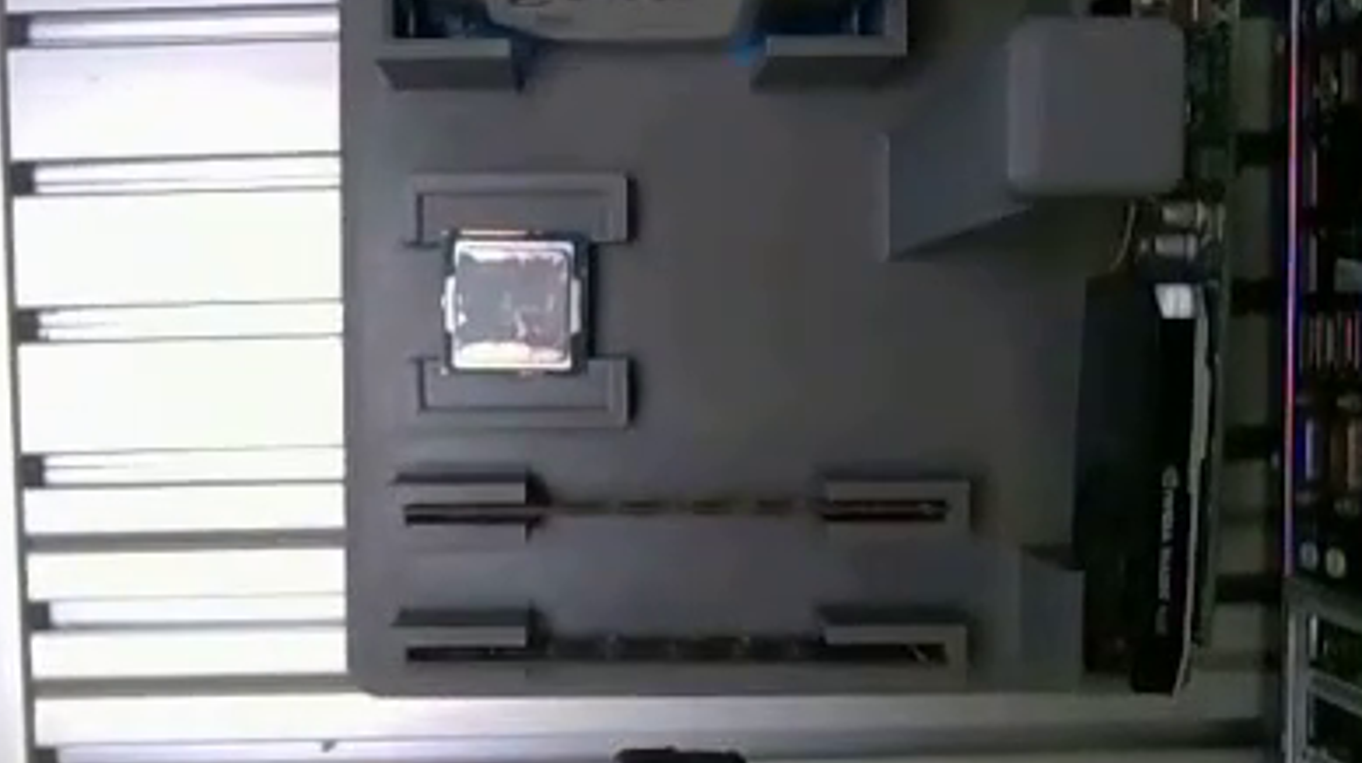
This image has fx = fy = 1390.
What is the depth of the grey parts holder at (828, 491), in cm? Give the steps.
True size ≈ 16.3 cm
Edges: (752, 61), (752, 691)
Apparent size = 691 - 61 = 630 px
Distance = focal length · true size / apparent size = 1390 · 16.3 / 630 = 36.0 cm
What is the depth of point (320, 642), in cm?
37.5
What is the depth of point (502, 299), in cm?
35.1
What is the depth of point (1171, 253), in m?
0.30
